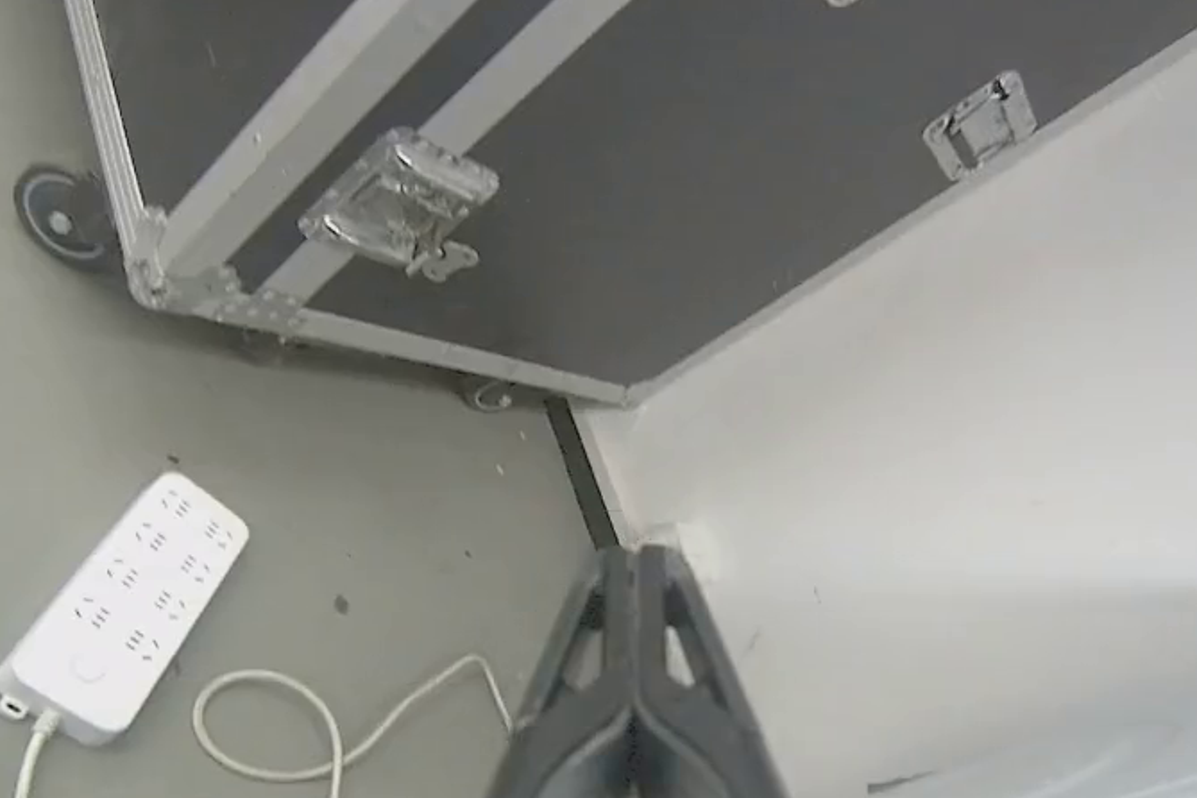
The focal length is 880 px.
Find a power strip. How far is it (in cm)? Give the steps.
Position in the image: (83, 671)
Edges: (73, 577), (172, 656)
Span in the image = √((172 - 73)² + (656 - 577)²) = 127 px
Actual span ≈ 9.9 cm
Distance from the camera = focal length × actual span / span in the image = 880 × 9.9 / 127 = 68.6 cm
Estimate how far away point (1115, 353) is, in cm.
86.8
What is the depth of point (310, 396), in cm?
102.6
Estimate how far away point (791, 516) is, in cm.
121.5
